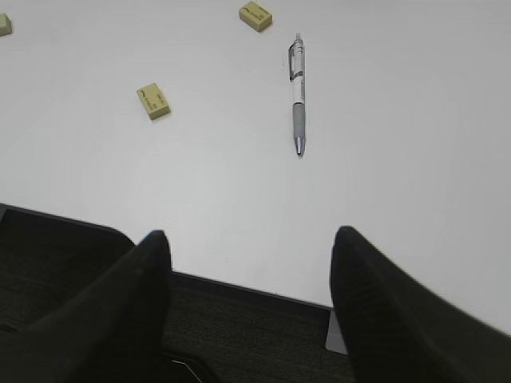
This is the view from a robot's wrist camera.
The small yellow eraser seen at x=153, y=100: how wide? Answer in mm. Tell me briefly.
The real-world width of the small yellow eraser seen at x=153, y=100 is close to 21 mm.
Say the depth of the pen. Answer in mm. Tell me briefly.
The pen sits 412 mm from the camera.
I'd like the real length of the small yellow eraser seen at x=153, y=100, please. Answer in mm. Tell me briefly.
The estimated length of the small yellow eraser seen at x=153, y=100 is 34 mm.
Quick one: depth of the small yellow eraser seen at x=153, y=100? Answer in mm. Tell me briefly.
The z-distance from the camera to the small yellow eraser seen at x=153, y=100 is 387 mm.
